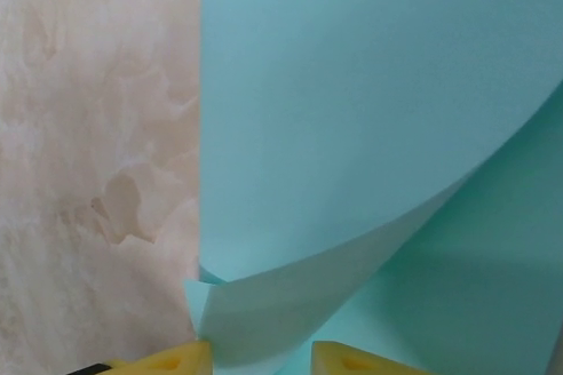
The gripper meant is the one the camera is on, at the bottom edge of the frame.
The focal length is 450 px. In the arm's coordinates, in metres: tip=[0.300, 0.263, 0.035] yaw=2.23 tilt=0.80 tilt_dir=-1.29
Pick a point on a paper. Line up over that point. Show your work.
Paper: at (380, 49)
Where the gripper would land: (300, 340)
Offset right in the image ≈ 0.011 m
Offset up in the image ≈ 0.063 m
Image right, in the arm's axes = (cos(yaw), sin(yaw)) = (cos(2.23), sin(2.23)) = (-0.612, 0.790)
Image up, in the arm's axes = (-sin(yaw), cos(yaw)) = (-0.790, -0.612)
Move = offset right · image right + offset up · image up = 0.011 · (-0.612, 0.790) + 0.063 · (-0.790, -0.612) = (-0.057, -0.030) m
Goal = tip + move = (0.300, 0.263) + (-0.057, -0.030) = (0.243, 0.233) m
Length of the move = √((-0.057)² + (-0.030)²) = 0.064 m
Lined up to begin with (within 0.02 m)? 0.064 ≥ 0.02, so no
